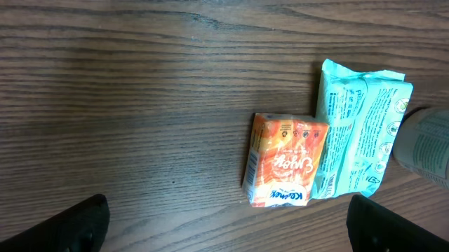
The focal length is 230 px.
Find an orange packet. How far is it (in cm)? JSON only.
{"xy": [287, 135], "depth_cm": 16.6}
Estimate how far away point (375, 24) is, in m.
0.181
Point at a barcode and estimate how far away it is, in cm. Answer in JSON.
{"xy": [253, 160], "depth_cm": 17.8}
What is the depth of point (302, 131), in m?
0.168
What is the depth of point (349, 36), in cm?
17.9
